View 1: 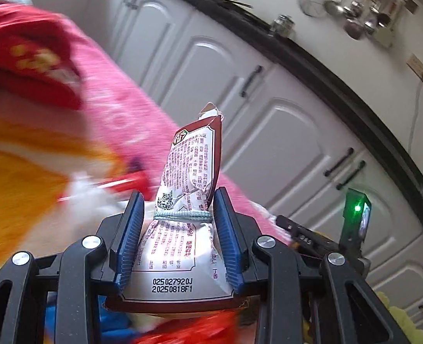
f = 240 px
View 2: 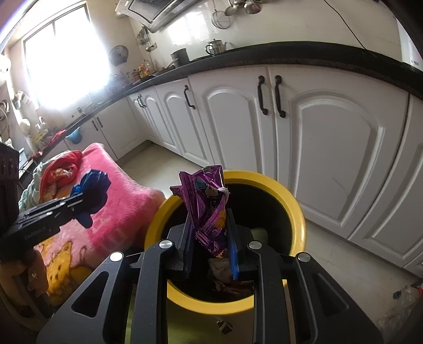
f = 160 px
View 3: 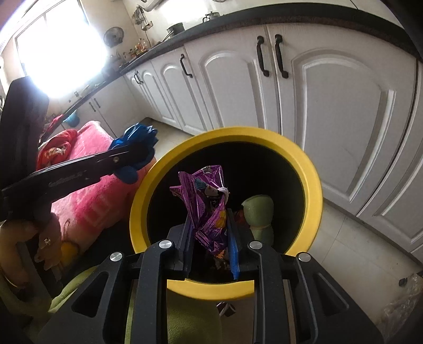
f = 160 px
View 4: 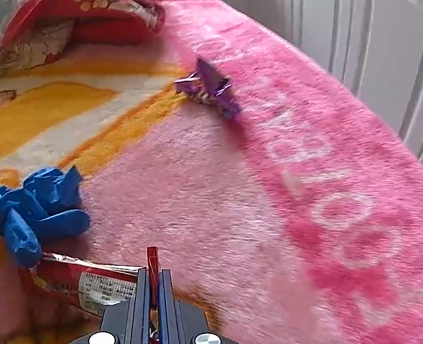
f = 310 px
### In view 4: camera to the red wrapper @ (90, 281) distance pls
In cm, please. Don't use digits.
Thirteen centimetres.

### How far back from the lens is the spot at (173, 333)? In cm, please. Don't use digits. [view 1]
Fifteen centimetres.

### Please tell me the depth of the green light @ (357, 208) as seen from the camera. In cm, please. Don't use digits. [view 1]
Twenty-seven centimetres.

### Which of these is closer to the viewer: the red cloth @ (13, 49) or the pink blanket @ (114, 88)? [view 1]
The red cloth.

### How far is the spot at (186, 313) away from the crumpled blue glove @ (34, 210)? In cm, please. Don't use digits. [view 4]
Twelve centimetres.

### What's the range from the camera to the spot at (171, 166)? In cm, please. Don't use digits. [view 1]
Fourteen centimetres.

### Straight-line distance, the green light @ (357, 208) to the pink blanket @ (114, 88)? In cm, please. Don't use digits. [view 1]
Forty-three centimetres.

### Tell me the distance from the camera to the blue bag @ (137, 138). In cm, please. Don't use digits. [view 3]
Sixteen centimetres.

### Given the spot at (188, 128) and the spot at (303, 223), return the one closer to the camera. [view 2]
The spot at (303, 223).

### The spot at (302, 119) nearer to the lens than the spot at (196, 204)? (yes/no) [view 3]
No.

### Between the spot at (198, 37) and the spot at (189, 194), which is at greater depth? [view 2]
The spot at (198, 37).

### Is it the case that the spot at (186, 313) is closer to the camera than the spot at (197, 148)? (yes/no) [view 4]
Yes.

